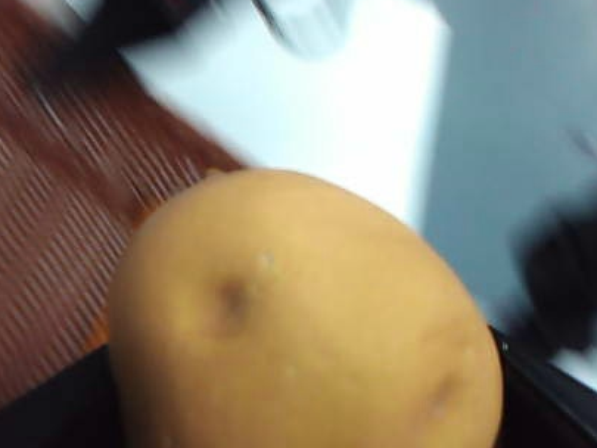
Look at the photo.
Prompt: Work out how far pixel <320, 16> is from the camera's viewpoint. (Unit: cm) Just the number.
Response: 68.6

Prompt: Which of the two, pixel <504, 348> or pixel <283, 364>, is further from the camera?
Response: pixel <504, 348>

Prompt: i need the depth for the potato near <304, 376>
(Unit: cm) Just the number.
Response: 8.5

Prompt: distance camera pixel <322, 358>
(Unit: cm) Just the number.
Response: 8.5

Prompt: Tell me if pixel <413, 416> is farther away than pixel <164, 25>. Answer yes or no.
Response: No

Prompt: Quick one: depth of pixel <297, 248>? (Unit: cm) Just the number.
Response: 9.0

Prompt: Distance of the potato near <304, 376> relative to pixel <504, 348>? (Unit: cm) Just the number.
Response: 4.8

